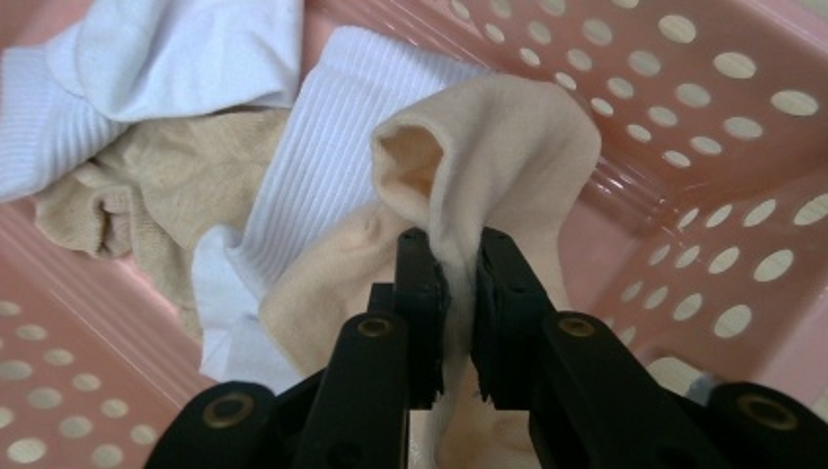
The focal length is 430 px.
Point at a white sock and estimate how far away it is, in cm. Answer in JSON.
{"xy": [375, 73], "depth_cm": 16.0}
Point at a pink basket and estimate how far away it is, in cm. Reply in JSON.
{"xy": [694, 251], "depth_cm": 12.3}
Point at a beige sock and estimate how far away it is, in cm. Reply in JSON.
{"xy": [168, 182], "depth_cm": 16.0}
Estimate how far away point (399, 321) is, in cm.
7.3
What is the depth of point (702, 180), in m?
0.138
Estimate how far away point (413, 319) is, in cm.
7.7
